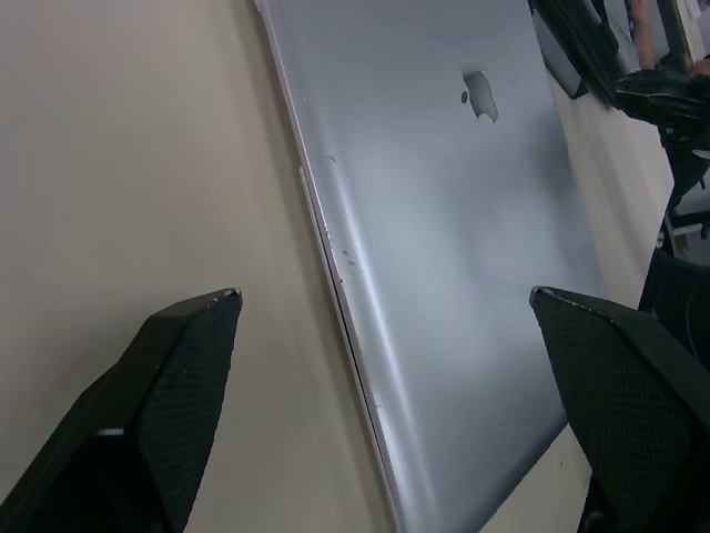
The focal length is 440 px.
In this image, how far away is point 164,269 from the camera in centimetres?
10.0

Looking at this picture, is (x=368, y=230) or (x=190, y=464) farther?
(x=368, y=230)

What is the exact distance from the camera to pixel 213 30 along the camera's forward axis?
122mm

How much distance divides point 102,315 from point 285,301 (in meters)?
0.044

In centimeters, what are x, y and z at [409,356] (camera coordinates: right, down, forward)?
(1.6, 2.8, 13.1)

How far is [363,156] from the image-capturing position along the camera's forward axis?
0.132m

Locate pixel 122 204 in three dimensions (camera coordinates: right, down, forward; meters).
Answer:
(-0.053, -0.014, 0.098)

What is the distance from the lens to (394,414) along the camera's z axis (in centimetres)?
13.1

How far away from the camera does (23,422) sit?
0.079 metres

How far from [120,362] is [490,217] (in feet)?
0.471

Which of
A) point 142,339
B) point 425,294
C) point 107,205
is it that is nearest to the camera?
point 142,339

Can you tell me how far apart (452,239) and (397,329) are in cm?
4.2

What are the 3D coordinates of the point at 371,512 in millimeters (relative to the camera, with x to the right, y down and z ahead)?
(4, 69, 121)

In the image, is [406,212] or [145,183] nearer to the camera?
[145,183]

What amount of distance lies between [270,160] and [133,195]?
0.127 feet

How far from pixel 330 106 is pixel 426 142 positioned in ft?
0.132

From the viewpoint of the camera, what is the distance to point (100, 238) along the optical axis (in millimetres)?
93

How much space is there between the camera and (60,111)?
3.70 inches

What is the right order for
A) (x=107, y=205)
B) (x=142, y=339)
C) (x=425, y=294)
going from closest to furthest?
(x=142, y=339)
(x=107, y=205)
(x=425, y=294)

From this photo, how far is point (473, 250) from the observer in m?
0.160

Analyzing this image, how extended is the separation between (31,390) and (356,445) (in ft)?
0.259

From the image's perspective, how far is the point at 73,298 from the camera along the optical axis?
88 millimetres
